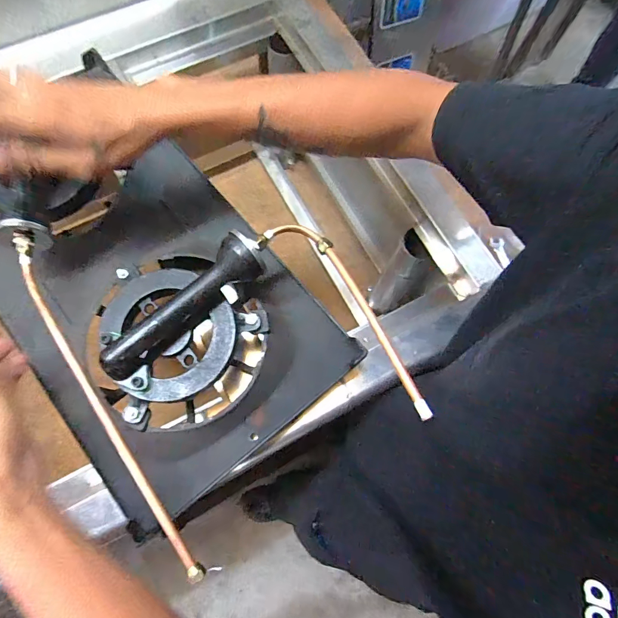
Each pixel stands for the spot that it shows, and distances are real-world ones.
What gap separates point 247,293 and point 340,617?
1282 mm

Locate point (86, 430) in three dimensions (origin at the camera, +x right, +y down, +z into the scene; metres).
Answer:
(-0.234, 0.129, 0.378)

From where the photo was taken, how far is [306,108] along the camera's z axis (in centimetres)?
34.2

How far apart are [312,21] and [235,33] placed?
11.9 cm

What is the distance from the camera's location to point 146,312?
0.377m

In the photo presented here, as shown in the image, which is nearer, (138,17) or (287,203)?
(138,17)

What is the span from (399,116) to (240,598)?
4.677 ft

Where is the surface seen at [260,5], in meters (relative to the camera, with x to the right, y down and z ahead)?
(-0.076, -0.461, 0.607)

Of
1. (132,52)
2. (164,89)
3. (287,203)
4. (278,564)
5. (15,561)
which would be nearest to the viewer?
(15,561)

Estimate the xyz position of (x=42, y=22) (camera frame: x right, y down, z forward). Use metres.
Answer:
(-0.382, -0.408, 0.544)

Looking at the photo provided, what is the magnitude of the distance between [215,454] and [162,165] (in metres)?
0.329

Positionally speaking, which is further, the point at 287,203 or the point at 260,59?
the point at 287,203

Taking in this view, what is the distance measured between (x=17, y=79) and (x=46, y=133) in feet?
0.148

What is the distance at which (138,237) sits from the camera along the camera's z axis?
431mm

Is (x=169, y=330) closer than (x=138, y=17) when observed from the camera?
Yes

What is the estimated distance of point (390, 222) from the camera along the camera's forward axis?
0.679m

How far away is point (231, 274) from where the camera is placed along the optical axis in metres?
0.353

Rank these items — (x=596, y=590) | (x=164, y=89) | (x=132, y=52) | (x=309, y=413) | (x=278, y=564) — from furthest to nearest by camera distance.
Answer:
(x=278, y=564), (x=132, y=52), (x=309, y=413), (x=164, y=89), (x=596, y=590)

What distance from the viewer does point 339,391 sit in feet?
1.367

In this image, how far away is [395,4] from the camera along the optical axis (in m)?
1.001

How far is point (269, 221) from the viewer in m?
0.798

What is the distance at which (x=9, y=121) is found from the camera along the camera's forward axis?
283 millimetres

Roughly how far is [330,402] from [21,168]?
0.354m
